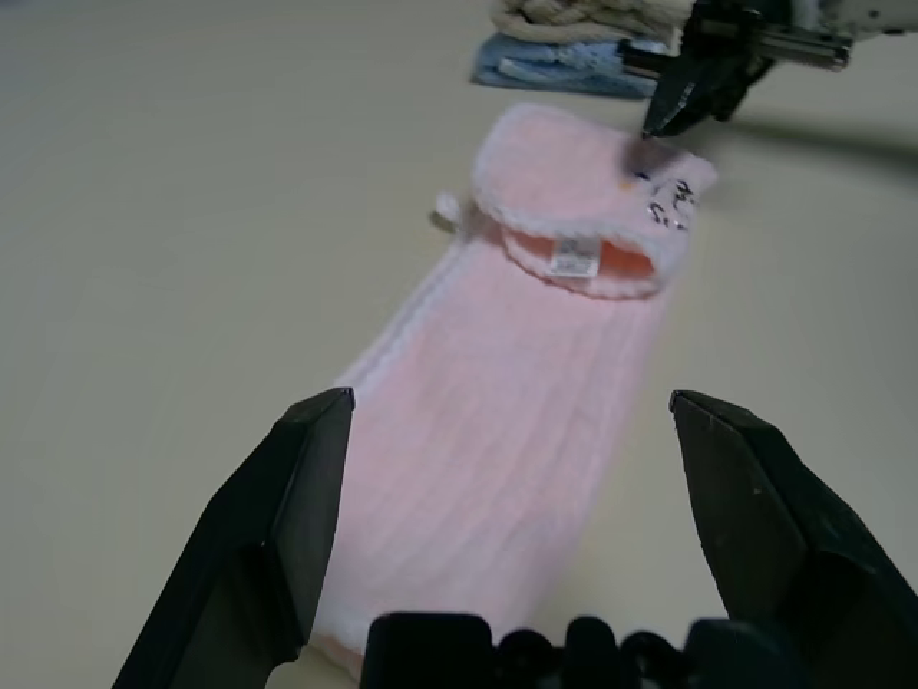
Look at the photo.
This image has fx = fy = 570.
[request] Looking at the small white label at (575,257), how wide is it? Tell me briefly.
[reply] Something like 2.6cm.
